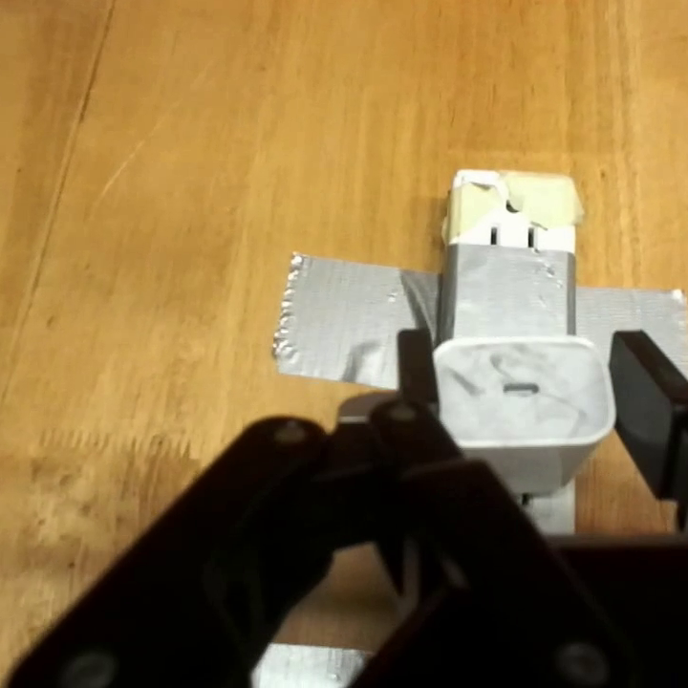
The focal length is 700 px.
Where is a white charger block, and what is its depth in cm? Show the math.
Position in the image: (523, 385)
Edge pixels: (523, 337), (527, 493)
Size in pixels = sqrt((527 - 523)^2 + (493 - 337)^2) = 156 px
Actual size: about 3.9 cm
Distance from the camera = focal length * actual size / size in pixels = 700 * 3.9 / 156 = 17.5 cm
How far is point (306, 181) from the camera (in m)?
0.28
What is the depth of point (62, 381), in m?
0.25
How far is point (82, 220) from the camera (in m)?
0.27
